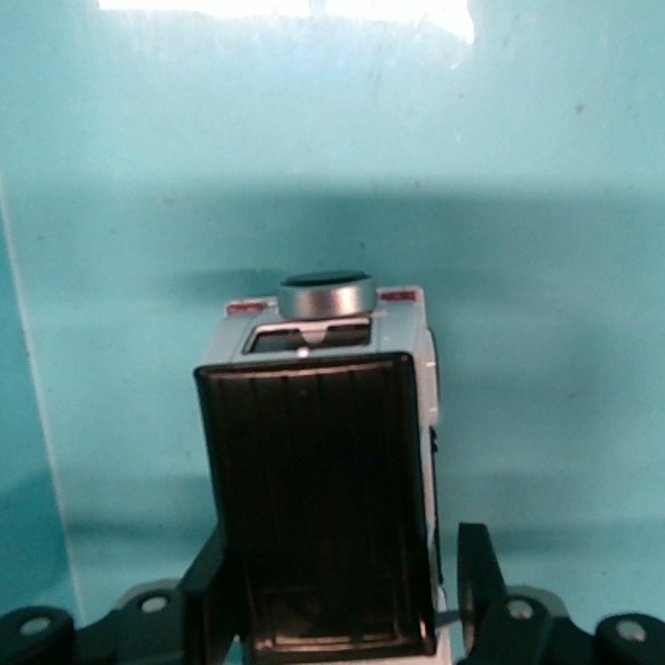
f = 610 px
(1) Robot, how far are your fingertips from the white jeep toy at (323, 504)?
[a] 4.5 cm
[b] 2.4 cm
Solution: a
